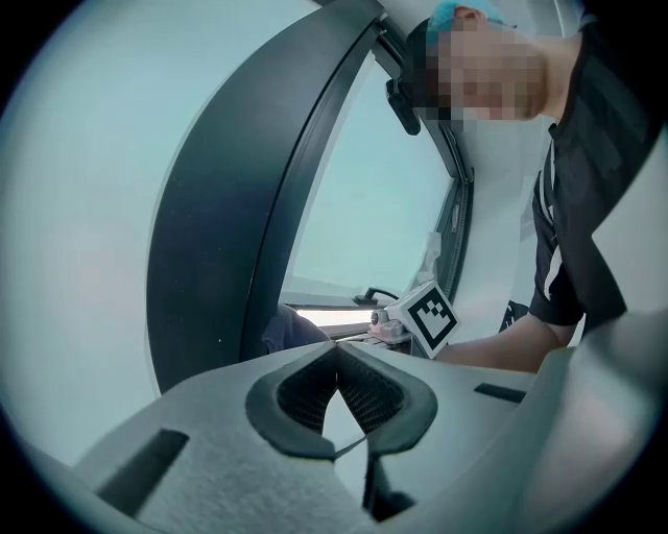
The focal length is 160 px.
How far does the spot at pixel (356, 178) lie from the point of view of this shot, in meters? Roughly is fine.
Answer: Approximately 0.40 m.
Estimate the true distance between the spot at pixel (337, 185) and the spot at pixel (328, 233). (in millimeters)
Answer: Approximately 125 mm.
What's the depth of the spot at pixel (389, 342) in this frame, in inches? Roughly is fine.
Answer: Approximately 6 in.
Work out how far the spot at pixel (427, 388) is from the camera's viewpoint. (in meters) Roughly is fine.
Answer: Approximately 0.05 m.
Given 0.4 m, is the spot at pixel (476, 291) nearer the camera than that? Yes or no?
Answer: No.
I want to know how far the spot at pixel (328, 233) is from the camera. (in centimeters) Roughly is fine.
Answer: Approximately 40 cm.
